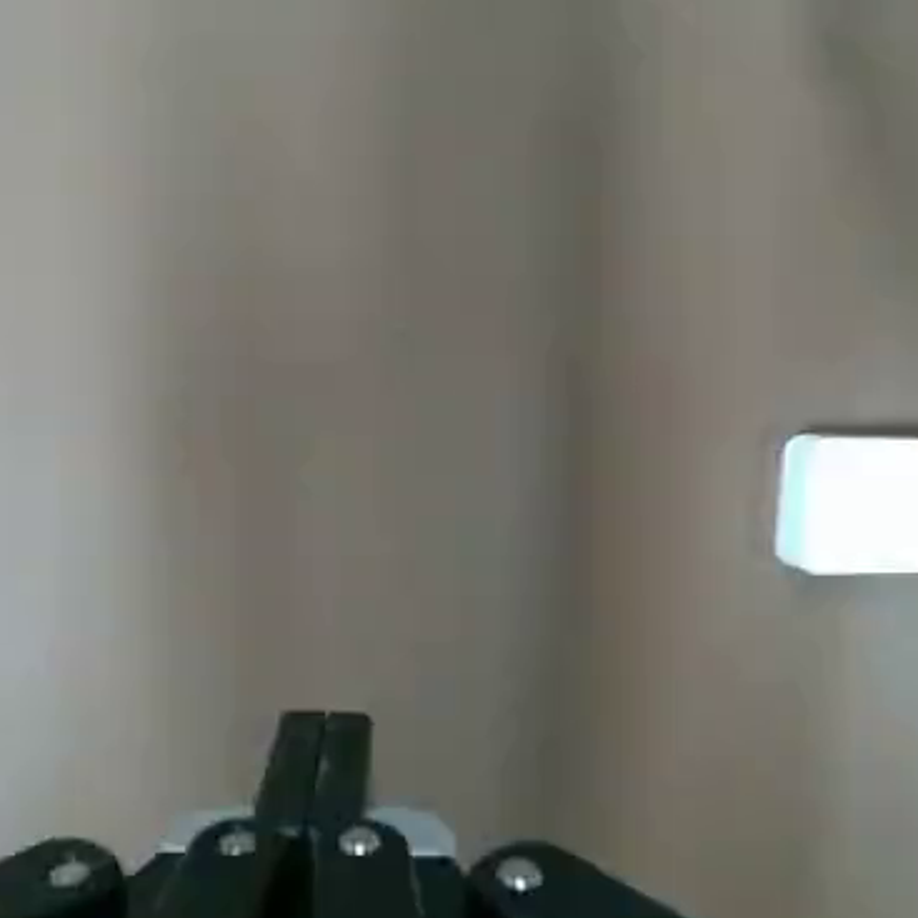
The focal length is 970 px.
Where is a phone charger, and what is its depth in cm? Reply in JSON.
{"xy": [871, 504], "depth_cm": 61.8}
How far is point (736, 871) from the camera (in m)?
0.655
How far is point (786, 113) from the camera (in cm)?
60.4
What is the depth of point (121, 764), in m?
0.534
